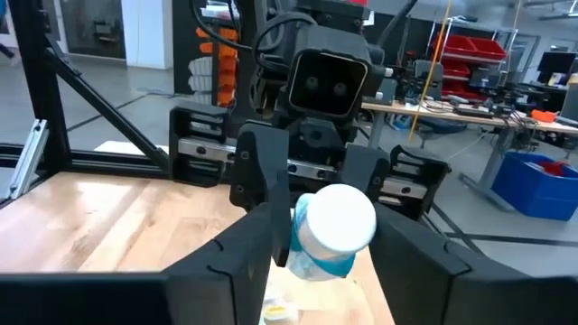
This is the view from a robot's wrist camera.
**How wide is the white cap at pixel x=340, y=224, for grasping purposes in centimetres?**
2.1

